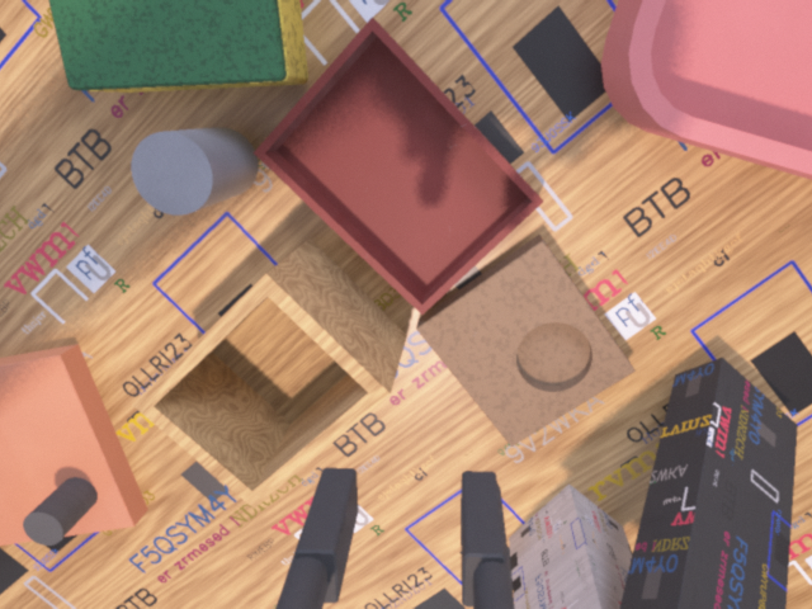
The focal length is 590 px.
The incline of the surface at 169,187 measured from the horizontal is 0°.
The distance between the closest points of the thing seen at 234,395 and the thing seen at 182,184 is 0.036m.
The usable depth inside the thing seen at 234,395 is 0.058m.
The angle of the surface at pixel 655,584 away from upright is 0°.
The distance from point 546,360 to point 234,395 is 0.156m.
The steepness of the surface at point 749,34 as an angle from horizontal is 0°.
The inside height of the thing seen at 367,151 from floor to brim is 0.016m.
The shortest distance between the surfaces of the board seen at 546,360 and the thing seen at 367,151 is 0.005m.
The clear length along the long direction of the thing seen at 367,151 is 0.096m.
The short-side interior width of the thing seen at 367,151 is 0.069m.
